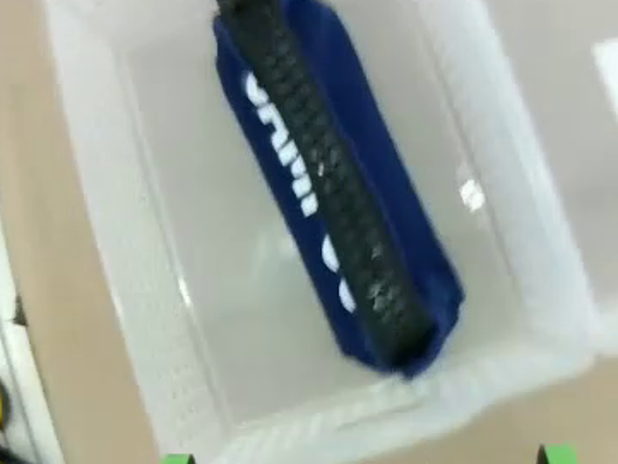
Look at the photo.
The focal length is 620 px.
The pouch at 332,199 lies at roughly 26.9cm from the camera.
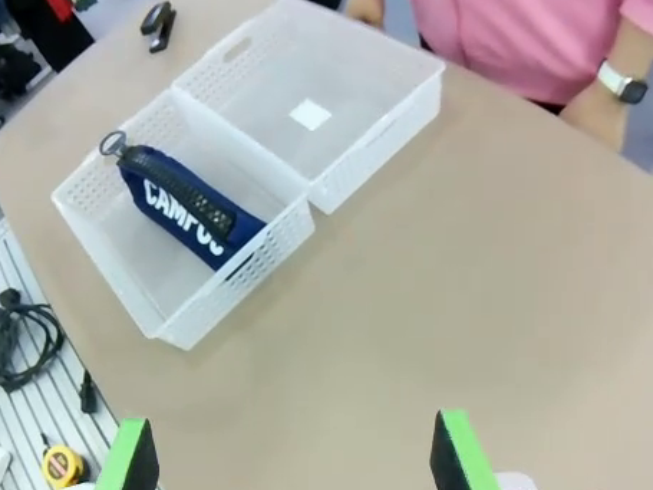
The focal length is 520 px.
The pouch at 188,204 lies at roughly 51.8cm from the camera.
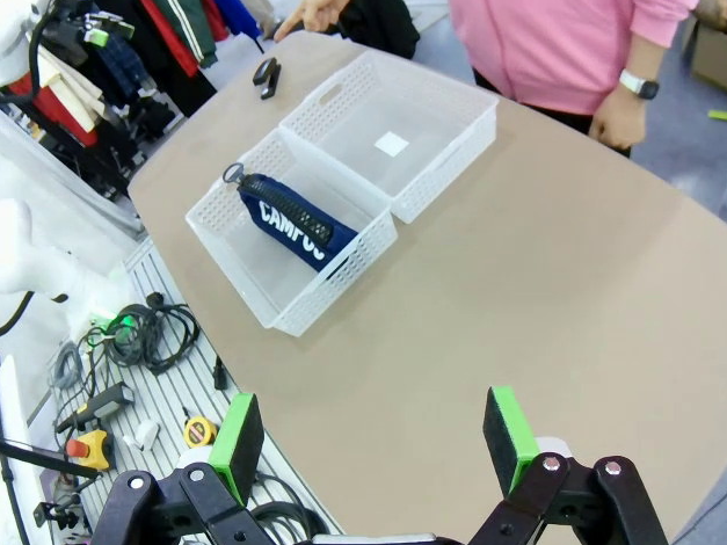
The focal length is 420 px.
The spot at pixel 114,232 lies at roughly 195.9cm from the camera.
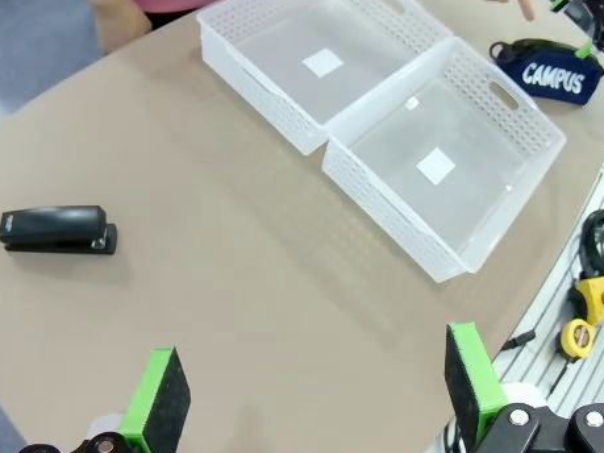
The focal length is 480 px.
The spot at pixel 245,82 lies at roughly 53.7cm from the camera.
